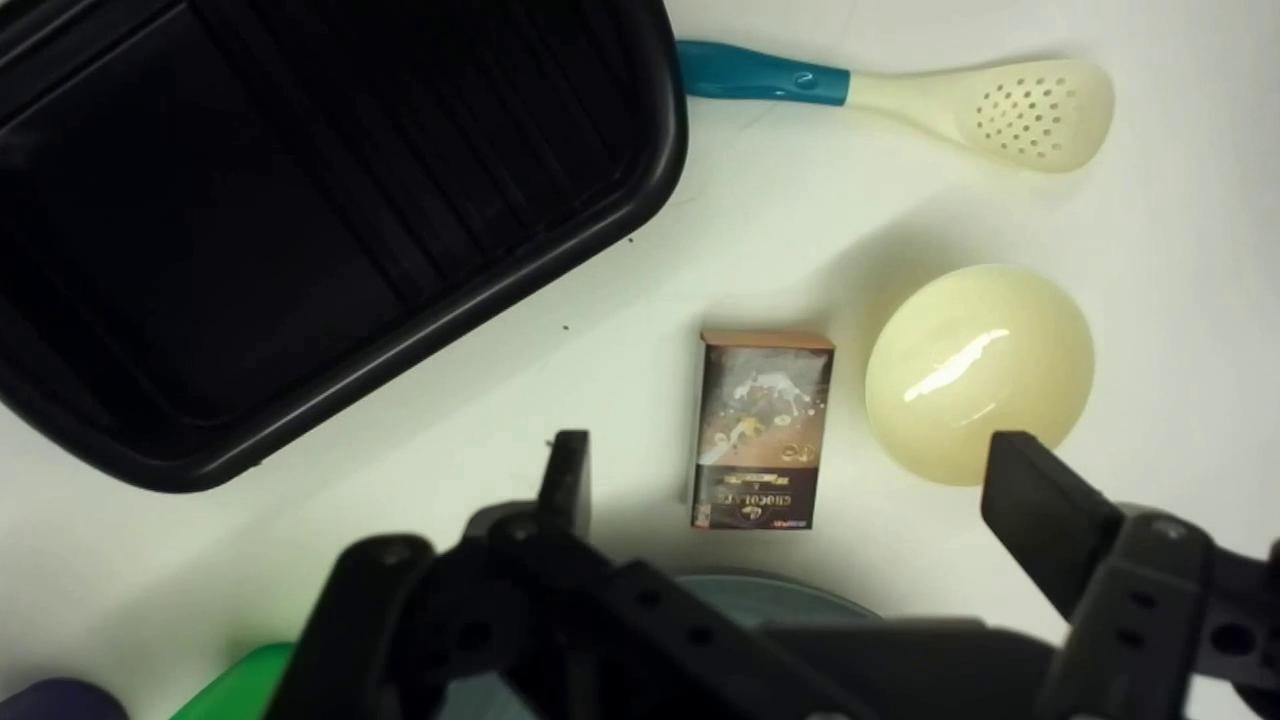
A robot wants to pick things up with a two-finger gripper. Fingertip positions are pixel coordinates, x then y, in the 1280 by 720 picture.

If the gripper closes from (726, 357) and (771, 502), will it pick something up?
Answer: No

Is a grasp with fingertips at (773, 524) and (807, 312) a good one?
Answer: Yes

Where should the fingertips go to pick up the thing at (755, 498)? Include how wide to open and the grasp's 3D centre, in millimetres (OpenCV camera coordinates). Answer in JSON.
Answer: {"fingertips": [[667, 423], [830, 441]], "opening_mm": 65, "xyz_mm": [42, 28, 288]}

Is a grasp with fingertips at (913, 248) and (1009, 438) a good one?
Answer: Yes

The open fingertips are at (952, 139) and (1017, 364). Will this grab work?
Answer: No

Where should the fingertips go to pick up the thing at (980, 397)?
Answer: [[869, 449], [1016, 260]]

